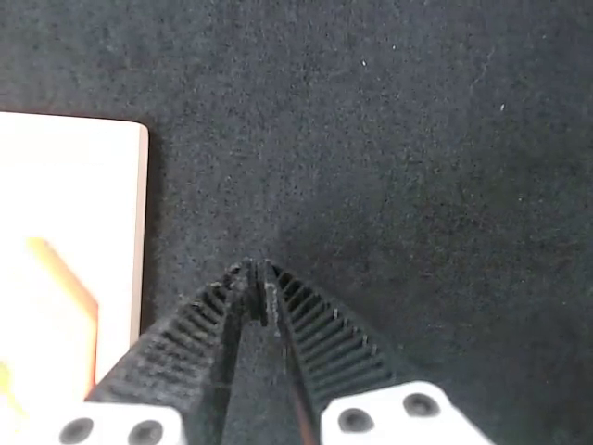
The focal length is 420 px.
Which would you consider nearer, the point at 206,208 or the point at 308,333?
the point at 308,333

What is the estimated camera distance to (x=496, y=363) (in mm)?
144

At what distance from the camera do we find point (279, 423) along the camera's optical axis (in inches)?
5.65

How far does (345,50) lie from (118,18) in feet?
0.24

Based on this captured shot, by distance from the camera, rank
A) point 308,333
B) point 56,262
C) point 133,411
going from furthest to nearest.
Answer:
1. point 56,262
2. point 308,333
3. point 133,411

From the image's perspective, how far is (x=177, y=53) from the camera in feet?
0.45

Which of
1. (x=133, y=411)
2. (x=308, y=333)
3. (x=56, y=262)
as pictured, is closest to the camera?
(x=133, y=411)

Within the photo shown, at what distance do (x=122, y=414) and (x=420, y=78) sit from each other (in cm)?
12.7

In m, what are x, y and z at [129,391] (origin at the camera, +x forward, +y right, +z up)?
(0.082, -0.031, -0.034)

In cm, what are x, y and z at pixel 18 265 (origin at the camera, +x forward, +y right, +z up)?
(13.7, -8.8, -1.6)

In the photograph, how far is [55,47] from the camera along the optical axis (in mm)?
136

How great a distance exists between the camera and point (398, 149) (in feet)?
0.46

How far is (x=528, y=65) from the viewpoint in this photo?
0.461 feet

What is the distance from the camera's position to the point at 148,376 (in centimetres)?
8.5

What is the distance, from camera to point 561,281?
0.14 m

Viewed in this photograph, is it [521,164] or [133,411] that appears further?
[521,164]

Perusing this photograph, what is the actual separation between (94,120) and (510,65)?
137 mm

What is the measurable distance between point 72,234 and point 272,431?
93 mm

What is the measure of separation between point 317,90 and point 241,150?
0.03 meters

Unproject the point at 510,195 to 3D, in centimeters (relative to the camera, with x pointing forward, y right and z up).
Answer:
(14.2, 7.4, 0.7)

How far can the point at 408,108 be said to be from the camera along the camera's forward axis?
5.52 inches

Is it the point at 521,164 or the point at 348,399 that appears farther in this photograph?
the point at 521,164

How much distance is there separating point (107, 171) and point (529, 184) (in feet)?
0.46
